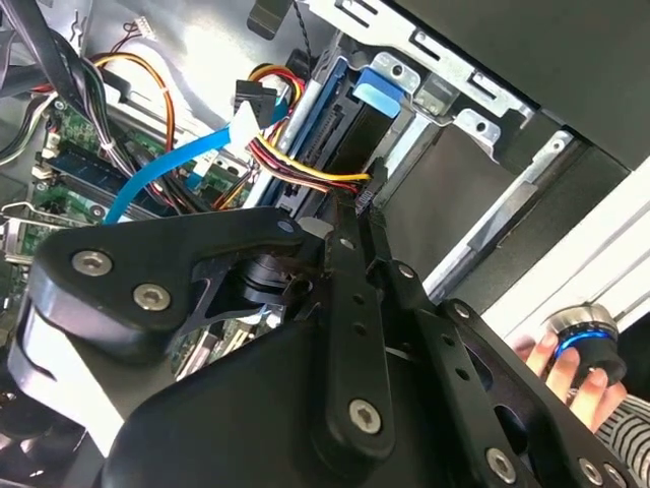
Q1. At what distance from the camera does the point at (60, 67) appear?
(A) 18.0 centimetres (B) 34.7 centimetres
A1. (A)

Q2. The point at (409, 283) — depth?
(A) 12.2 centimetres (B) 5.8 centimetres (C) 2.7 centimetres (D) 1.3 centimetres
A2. (A)

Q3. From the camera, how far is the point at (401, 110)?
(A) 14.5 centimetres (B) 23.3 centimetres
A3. (A)

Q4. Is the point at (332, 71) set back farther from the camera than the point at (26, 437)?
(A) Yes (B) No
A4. (B)

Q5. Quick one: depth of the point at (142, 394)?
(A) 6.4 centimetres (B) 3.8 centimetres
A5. (A)

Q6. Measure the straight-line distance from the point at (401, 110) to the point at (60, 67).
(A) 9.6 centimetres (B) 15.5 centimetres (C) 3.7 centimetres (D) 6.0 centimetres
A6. (B)

